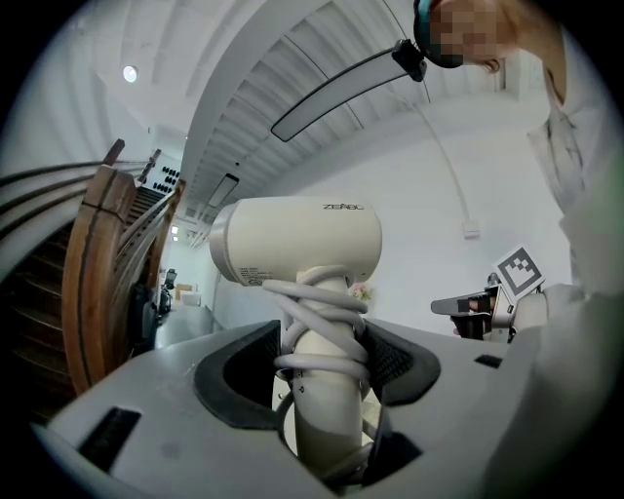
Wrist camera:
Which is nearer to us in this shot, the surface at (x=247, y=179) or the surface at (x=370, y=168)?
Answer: I'd say the surface at (x=370, y=168).
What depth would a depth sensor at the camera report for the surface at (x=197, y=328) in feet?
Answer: It's 6.5 ft away.
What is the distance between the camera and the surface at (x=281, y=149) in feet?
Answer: Roughly 5.3 ft.
